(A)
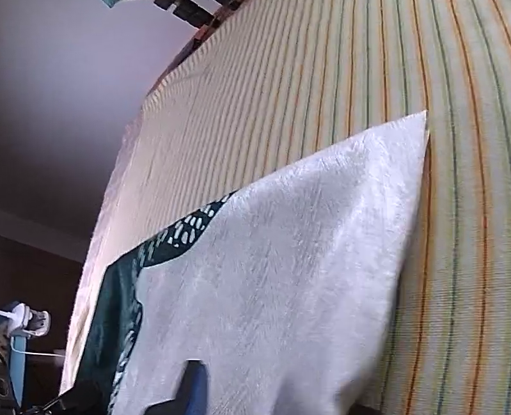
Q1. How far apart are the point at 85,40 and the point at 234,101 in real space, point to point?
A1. About 0.426 m.

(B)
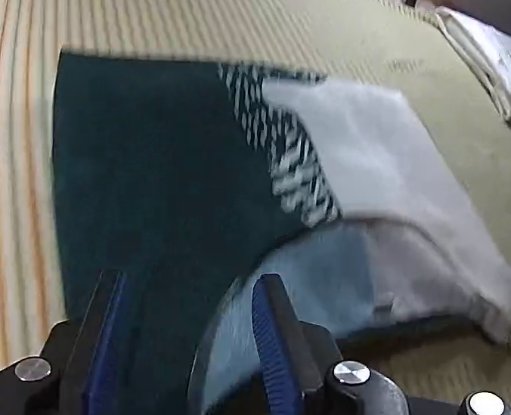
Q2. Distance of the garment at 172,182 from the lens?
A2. The camera is 0.230 m from the garment at 172,182.

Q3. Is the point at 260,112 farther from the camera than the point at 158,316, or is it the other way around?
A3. The point at 260,112, by depth.

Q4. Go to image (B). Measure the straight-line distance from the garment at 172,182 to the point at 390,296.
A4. approx 0.134 m

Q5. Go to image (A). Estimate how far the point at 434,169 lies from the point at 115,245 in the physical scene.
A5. Roughly 0.344 m.

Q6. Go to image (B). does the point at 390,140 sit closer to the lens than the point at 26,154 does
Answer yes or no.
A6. No

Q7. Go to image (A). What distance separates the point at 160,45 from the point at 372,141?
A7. The distance is about 0.506 m.

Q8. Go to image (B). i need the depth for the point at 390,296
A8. About 0.248 m from the camera.

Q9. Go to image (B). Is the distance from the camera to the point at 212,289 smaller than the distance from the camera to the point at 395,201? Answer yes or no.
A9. Yes

